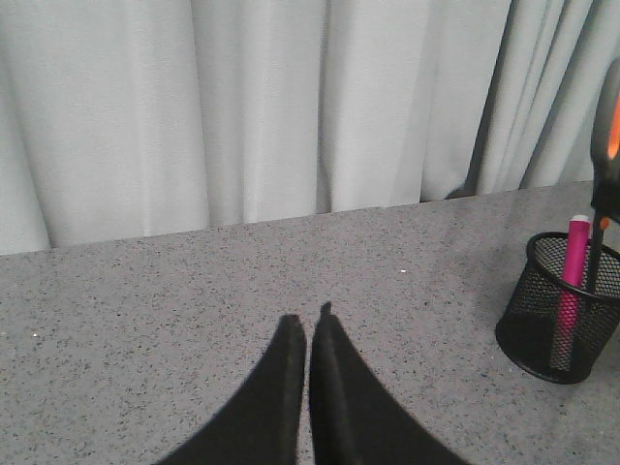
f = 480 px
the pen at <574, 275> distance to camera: 357 mm
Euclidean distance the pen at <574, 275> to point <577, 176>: 486 mm
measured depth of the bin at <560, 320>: 371 mm
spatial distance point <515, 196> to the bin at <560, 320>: 324 mm
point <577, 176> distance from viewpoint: 772 mm
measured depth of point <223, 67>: 469 mm
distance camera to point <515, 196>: 664 mm
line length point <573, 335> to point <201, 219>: 367 mm
